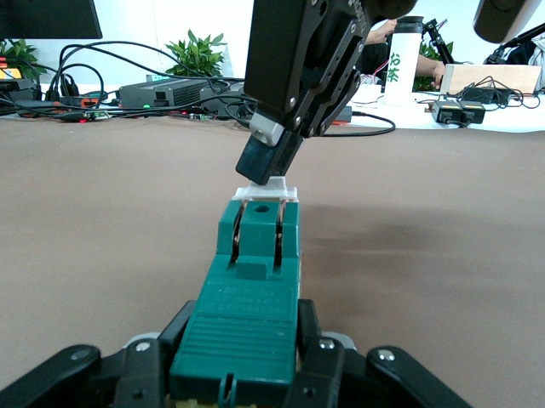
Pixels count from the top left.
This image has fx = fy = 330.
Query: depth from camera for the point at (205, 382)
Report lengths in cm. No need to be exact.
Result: Roughly 11 cm from the viewpoint.
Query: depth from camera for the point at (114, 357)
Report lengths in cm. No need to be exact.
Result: Roughly 12 cm from the viewpoint.
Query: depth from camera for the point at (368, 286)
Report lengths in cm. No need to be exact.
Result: Roughly 20 cm from the viewpoint.
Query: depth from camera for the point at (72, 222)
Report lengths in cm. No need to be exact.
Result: Roughly 27 cm from the viewpoint.
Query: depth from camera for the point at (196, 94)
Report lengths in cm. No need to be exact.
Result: Roughly 76 cm from the viewpoint.
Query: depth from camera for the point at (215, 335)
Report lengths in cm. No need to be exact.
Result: Roughly 13 cm from the viewpoint.
